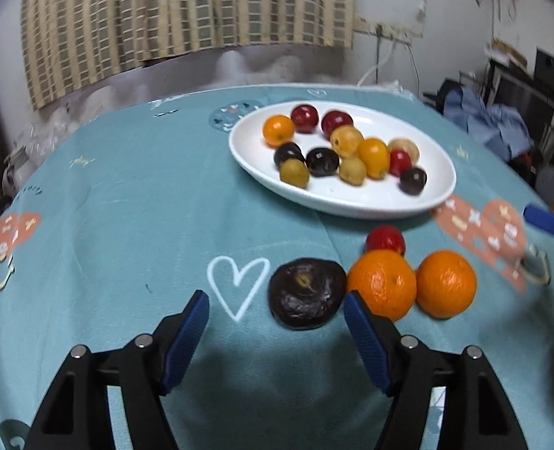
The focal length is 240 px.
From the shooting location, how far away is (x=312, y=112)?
0.288m

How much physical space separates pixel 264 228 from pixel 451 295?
0.143 metres

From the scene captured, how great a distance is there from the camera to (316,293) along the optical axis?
4.99 inches

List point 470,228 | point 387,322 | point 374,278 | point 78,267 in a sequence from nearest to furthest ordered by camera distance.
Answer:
point 387,322, point 374,278, point 78,267, point 470,228

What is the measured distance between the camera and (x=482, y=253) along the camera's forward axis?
16.6 centimetres

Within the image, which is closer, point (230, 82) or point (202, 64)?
point (202, 64)

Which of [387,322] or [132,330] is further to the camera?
[132,330]

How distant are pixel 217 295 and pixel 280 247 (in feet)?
0.187

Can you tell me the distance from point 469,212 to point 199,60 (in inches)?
40.69

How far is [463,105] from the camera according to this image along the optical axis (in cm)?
76.4

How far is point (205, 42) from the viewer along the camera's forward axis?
2.171 feet

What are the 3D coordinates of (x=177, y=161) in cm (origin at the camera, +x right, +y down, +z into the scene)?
(-11.8, -7.6, 26.2)

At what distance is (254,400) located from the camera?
10.1 centimetres

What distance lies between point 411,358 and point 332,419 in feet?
0.215

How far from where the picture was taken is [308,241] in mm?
179

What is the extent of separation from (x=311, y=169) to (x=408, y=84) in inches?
48.31

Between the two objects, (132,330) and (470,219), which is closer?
(132,330)

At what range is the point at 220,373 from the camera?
0.111 metres

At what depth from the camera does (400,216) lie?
0.562 feet

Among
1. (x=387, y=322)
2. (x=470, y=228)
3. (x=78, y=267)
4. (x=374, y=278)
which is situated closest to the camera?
(x=387, y=322)

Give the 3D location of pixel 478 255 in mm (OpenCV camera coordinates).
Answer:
(187, 27, 165)

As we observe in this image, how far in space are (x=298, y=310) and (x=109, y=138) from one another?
42.4 cm

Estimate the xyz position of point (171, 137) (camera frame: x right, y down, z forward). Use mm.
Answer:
(-151, -127, 310)
